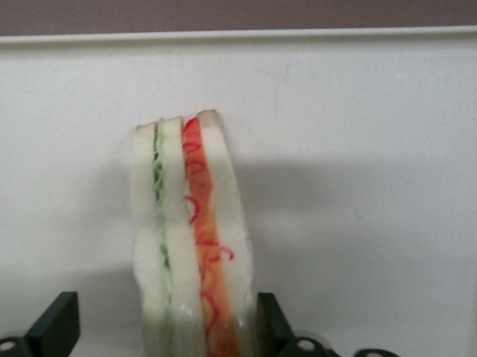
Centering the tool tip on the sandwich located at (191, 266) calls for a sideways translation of 0.4 in right.
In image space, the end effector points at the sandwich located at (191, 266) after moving up.
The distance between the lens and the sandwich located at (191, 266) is 5.3 in.
